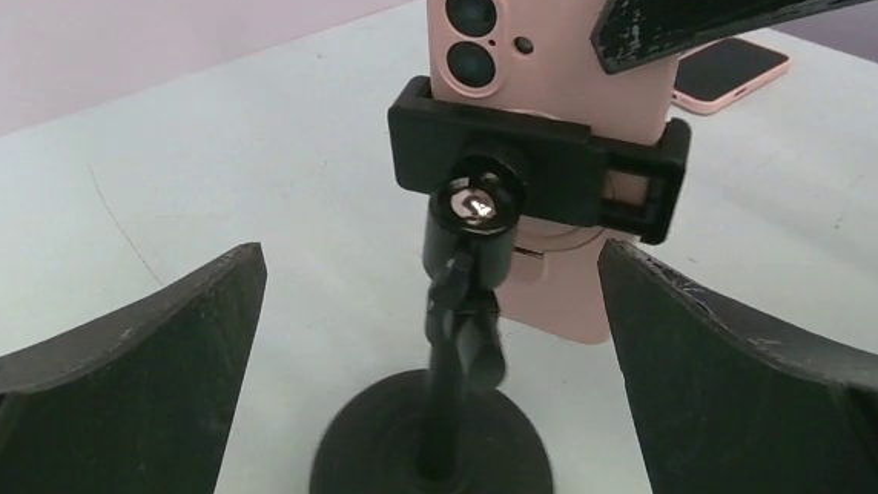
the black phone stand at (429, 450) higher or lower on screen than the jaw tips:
lower
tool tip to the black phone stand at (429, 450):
15.4 centimetres
